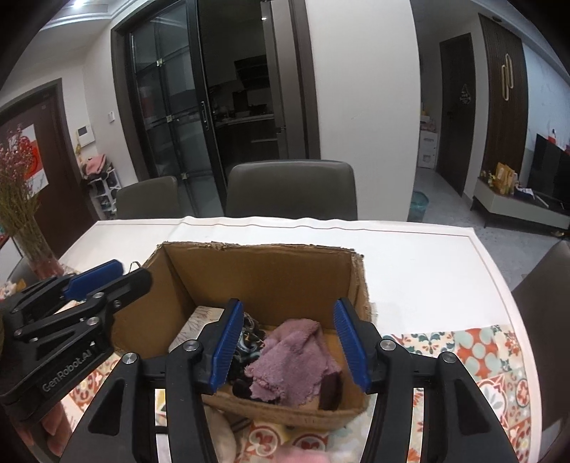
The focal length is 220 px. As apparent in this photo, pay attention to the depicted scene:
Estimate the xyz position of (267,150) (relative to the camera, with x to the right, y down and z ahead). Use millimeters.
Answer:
(-313, -1426, 3093)

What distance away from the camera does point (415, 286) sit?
13.13 inches

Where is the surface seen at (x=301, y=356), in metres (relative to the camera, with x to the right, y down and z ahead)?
(0.015, 0.127, 0.229)

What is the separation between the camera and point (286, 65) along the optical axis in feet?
3.378

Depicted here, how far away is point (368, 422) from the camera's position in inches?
7.15

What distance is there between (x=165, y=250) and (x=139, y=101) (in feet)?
6.091

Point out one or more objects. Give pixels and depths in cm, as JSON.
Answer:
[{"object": "box", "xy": [267, 270], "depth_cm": 23.4}]

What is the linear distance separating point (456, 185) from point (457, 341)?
9.369 feet

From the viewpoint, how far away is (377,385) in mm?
63

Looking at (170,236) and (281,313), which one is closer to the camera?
(281,313)

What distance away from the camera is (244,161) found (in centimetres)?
325.7

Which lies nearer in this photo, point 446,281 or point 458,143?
point 446,281

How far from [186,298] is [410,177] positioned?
1.343 m

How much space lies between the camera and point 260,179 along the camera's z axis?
23.57 inches

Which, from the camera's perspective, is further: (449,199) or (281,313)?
(449,199)

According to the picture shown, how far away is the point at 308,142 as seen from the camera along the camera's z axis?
3.912ft

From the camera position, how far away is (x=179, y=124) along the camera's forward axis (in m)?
1.328

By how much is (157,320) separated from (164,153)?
1.781 metres
